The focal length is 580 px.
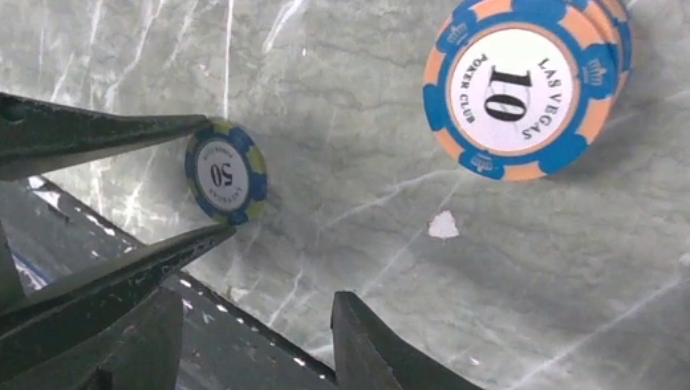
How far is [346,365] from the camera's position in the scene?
0.368 feet

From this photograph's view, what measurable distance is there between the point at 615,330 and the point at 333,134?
3.77 inches

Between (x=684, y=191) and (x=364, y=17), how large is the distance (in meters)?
0.092

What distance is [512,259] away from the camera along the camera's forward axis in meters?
0.164

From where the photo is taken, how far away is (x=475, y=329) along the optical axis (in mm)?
175

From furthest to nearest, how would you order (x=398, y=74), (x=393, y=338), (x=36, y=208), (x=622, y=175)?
(x=36, y=208)
(x=398, y=74)
(x=622, y=175)
(x=393, y=338)

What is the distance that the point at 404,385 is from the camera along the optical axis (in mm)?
83

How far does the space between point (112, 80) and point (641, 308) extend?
8.25 inches

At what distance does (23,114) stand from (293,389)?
5.63 inches

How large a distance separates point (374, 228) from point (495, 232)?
3.8 cm

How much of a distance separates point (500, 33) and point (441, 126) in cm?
2.4

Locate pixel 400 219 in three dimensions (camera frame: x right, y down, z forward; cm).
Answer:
(1.6, 0.8, 18.0)

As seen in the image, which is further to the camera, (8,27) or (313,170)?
(8,27)

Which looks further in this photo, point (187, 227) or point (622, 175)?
point (187, 227)

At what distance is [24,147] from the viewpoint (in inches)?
5.59

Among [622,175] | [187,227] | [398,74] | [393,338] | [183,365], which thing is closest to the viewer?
[393,338]

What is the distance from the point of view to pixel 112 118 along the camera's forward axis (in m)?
0.170

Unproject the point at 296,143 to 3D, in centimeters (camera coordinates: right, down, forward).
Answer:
(-1.7, -1.7, 19.4)

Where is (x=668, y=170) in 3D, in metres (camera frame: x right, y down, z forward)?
(0.072, -0.005, 0.139)

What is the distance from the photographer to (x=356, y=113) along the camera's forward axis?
0.179 meters

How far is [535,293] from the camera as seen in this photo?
0.534ft

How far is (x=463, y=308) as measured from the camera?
176 mm

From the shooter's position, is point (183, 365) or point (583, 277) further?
point (183, 365)
